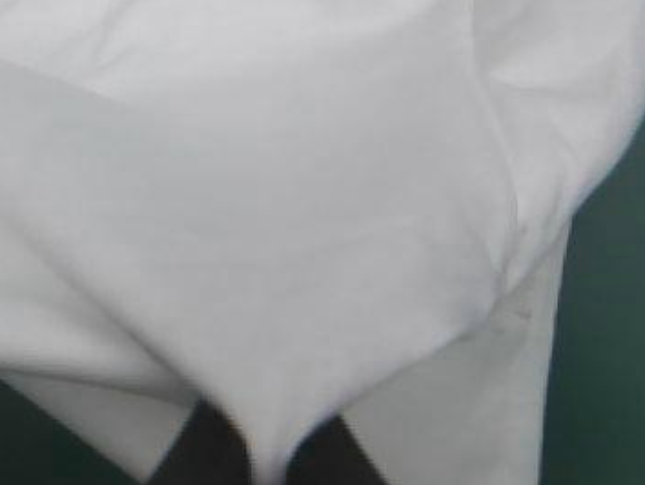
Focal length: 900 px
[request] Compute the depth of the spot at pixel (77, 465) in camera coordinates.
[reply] Its depth is about 25.5 cm.
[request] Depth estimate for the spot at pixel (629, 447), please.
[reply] It's 24.3 cm away.
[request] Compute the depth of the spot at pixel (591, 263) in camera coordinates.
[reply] Close to 24.9 cm.
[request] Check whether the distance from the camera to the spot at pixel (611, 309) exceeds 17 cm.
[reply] Yes
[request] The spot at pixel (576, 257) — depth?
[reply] 25.0 cm, roughly.
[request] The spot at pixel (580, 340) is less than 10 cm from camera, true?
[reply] No
